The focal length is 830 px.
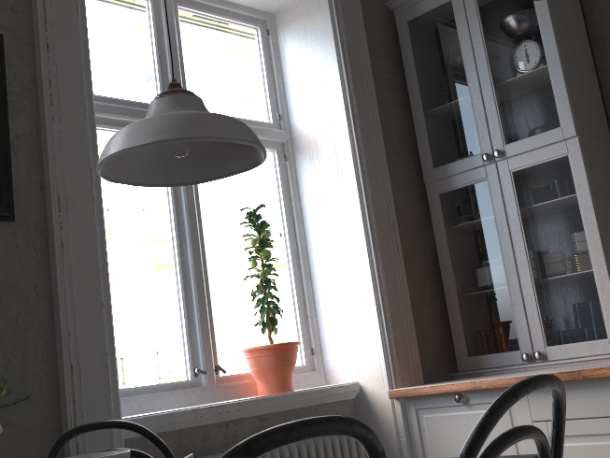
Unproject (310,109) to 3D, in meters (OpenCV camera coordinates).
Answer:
(0.03, -0.58, 3.97)

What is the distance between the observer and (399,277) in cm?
379

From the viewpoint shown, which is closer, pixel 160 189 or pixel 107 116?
pixel 107 116

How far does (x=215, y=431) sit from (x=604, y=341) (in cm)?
160

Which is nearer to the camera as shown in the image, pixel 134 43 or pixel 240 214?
pixel 134 43

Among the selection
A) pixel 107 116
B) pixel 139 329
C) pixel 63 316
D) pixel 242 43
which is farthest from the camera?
pixel 242 43

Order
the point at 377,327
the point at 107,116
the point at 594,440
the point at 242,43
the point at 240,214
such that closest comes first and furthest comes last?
the point at 594,440, the point at 107,116, the point at 377,327, the point at 240,214, the point at 242,43

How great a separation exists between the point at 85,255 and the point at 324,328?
151 cm

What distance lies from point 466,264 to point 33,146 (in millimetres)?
2092

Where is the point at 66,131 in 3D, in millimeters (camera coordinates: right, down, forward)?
(-784, -321, 2694)

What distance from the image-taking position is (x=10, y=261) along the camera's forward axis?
2.49 metres

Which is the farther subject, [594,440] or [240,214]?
[240,214]

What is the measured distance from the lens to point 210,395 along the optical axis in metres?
3.38

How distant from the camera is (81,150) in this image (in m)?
2.72

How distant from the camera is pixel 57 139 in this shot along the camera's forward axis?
8.74 ft

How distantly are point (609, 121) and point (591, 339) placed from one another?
40.0 inches

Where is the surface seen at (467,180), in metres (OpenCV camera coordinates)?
(0.76, -0.23, 3.87)

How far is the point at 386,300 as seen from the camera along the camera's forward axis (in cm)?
369

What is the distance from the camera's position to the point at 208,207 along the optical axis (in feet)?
27.4

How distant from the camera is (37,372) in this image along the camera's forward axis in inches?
97.6

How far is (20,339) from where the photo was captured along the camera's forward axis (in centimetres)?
246

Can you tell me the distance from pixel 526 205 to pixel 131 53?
542 cm

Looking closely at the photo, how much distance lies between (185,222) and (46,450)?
1.27m
